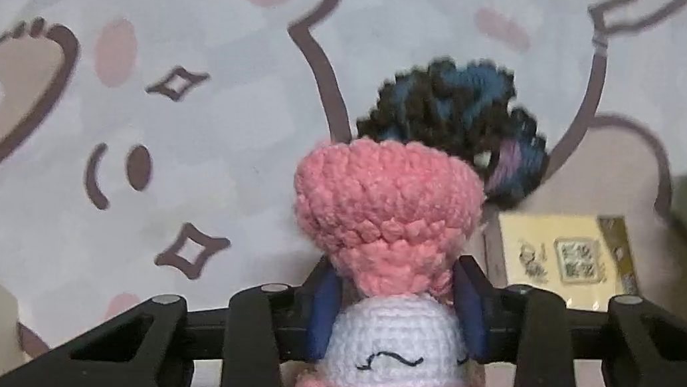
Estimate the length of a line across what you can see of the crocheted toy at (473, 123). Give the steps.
True size ≈ 8.7 cm
Edges: (390, 81), (546, 160)
Size in pixels = √((546 - 390)² + (160 - 81)²) = 175 px
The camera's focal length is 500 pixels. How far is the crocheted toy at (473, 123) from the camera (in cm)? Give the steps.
Depth = focal length × true size / size in pixels = 500 × 8.7 / 175 = 24.9 cm
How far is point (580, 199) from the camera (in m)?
0.270
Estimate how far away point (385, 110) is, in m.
0.234
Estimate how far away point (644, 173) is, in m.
0.286
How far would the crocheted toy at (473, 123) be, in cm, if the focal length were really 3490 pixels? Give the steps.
Depth = focal length × true size / size in pixels = 3490 × 8.7 / 175 = 173.5 cm
